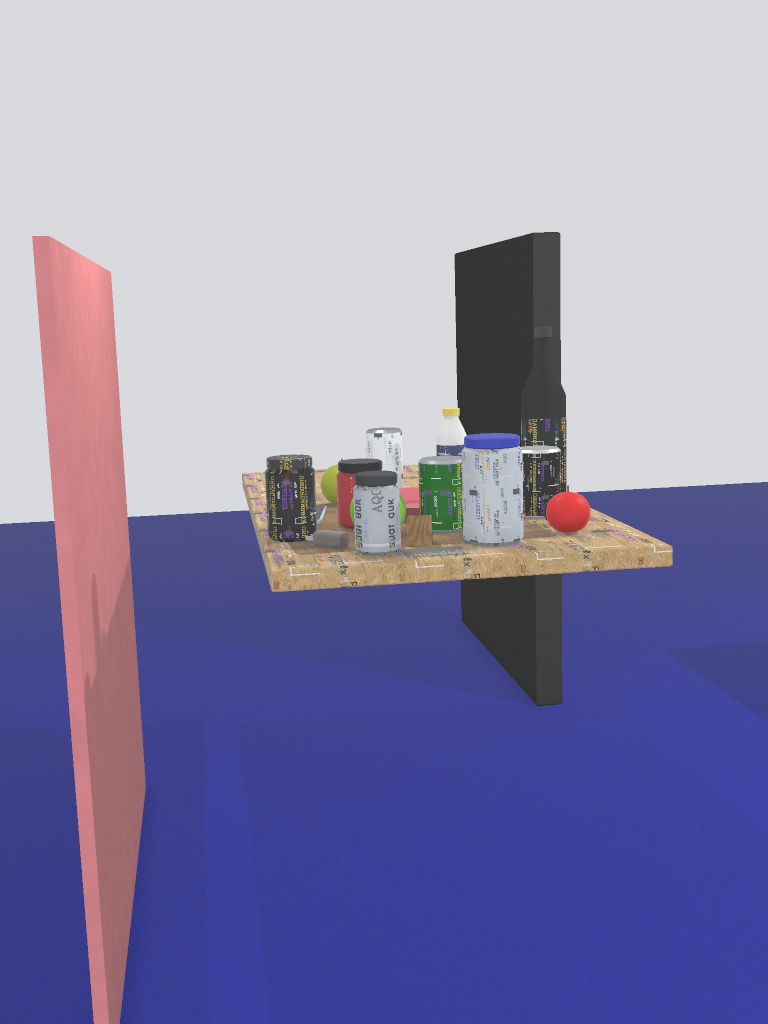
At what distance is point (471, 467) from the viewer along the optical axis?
64.18 inches

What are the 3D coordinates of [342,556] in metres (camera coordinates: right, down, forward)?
(-0.058, 0.062, 1.605)

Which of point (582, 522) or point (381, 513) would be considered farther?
point (582, 522)

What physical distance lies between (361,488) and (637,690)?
1808 mm

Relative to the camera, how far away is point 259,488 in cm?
227.8

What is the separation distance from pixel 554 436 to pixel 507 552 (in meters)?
0.401

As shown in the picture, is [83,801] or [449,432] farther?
[449,432]

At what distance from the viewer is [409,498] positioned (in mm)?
2029

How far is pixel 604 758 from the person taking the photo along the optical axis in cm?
269.0

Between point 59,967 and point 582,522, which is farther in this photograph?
point 59,967

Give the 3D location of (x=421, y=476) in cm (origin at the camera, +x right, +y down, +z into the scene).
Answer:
(5.7, -5.4, 175.3)

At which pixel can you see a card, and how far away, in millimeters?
(434,551), 1616 millimeters

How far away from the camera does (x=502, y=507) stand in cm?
162.6

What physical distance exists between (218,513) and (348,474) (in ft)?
15.015

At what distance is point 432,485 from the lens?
173.9 cm

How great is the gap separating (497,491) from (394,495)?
5.81 inches

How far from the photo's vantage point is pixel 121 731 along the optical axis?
204.4 centimetres

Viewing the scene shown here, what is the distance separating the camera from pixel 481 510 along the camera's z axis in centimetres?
163.1
